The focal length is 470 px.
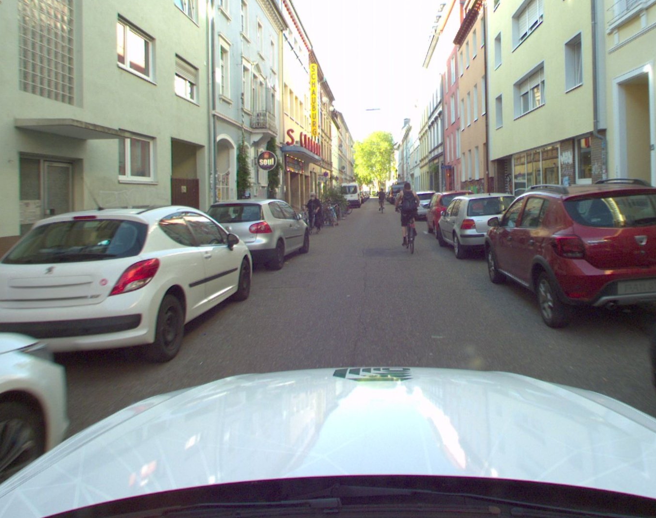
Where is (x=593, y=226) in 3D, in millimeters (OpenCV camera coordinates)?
(2814, -322, 4767)

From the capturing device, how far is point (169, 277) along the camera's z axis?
15.3ft

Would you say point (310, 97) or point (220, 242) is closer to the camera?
point (220, 242)

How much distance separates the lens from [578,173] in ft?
42.6

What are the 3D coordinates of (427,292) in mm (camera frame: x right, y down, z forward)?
(1547, 486, 7228)

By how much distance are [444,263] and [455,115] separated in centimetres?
2514

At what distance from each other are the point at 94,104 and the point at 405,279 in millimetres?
7713

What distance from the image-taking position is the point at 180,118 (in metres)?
14.8

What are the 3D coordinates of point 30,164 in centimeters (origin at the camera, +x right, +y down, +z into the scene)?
(-544, -176, 902)

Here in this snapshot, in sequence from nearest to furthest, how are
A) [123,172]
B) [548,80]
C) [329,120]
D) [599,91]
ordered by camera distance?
[599,91]
[123,172]
[548,80]
[329,120]

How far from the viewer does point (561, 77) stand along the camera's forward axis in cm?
1301

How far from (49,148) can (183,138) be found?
630cm

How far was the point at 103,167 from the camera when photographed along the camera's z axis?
10.9m

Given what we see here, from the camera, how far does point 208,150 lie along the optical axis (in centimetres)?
1728

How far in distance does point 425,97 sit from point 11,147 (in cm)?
4853

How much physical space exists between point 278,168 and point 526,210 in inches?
852

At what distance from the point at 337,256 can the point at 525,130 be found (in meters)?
9.73

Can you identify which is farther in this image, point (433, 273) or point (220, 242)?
point (433, 273)

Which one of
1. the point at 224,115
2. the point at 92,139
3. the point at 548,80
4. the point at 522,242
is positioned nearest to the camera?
the point at 522,242

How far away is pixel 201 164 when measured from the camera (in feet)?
56.2

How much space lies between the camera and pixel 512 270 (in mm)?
6616

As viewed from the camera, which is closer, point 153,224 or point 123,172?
point 153,224

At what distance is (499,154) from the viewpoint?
20.3m
